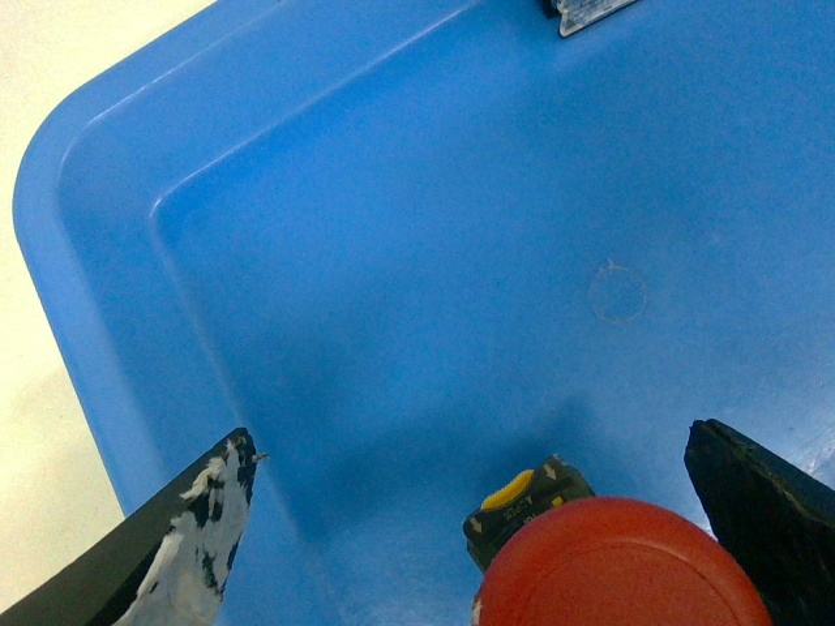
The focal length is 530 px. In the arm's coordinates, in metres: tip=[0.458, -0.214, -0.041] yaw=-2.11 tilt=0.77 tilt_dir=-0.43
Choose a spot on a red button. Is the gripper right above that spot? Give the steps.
Red button: at (620, 570)
Where the gripper would land: (483, 447)
Error right in the picture: about 0.018 m
Error up in the picture: about -0.016 m
Picture right, in the arm's axes = (cos(yaw), sin(yaw)) = (cos(-2.11), sin(-2.11)) = (-0.513, -0.858)
Picture up, in the arm's axes = (-sin(yaw), cos(yaw)) = (0.858, -0.513)
Move = error right * picture right + error up * picture up = 0.018 * (-0.513, -0.858) + (-0.016) * (0.858, -0.513) = (-0.023, -0.007) m
New position = tip + move = (0.458, -0.214) + (-0.023, -0.007) = (0.435, -0.221) m
Length of the move = sqrt((-0.023)^2 + (-0.007)^2) = 0.024 m
Lined up (within 0.02 m)? 0.024 >= 0.02, so no
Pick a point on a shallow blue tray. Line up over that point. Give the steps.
Shallow blue tray: at (390, 261)
Where the gripper would land: (483, 447)
Error right in the picture: about -0.024 m
Error up in the picture: about 0.054 m
Picture right, in the arm's axes = (cos(yaw), sin(yaw)) = (cos(-2.11), sin(-2.11)) = (-0.513, -0.858)
Picture up, in the arm's axes = (-sin(yaw), cos(yaw)) = (0.858, -0.513)
Move = error right * picture right + error up * picture up = -0.024 * (-0.513, -0.858) + 0.054 * (0.858, -0.513) = (0.059, -0.007) m
New position = tip + move = (0.458, -0.214) + (0.059, -0.007) = (0.517, -0.221) m
Length of the move = sqrt(0.059^2 + (-0.007)^2) = 0.059 m
Lined up before the move (within 0.02 m)? 0.059 >= 0.02, so no
